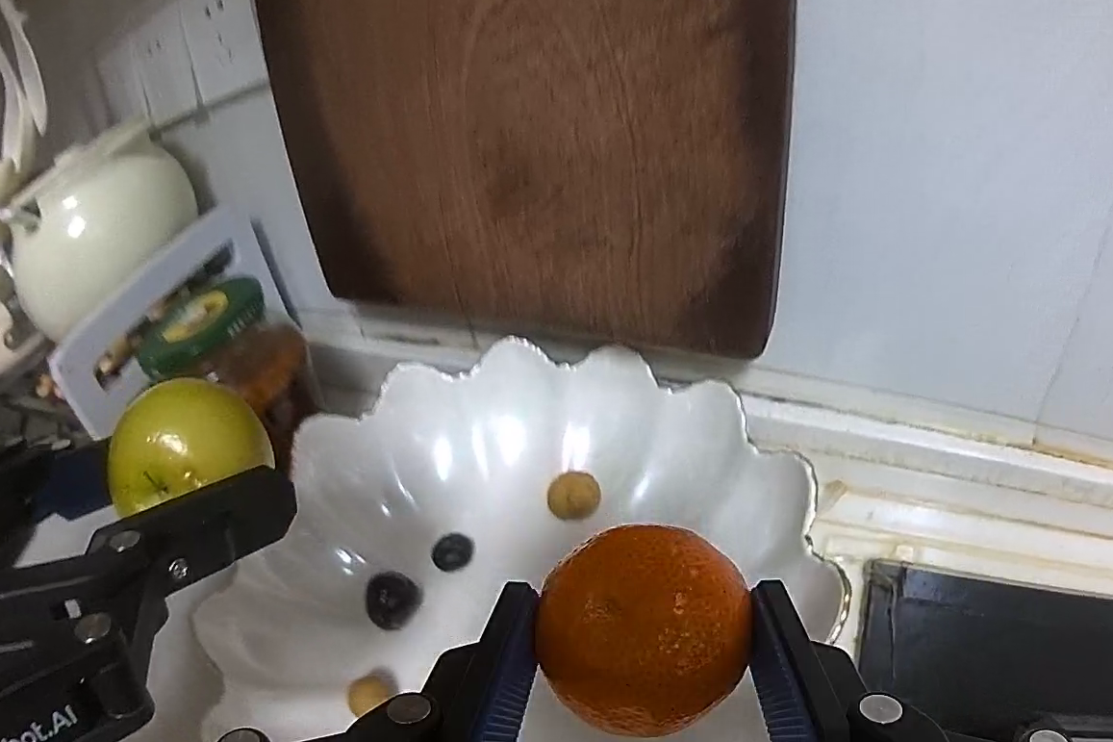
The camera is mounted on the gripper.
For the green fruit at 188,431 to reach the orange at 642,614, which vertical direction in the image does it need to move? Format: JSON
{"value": "down"}
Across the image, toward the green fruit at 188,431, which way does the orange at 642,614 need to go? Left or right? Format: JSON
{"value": "left"}
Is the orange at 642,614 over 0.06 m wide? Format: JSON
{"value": false}
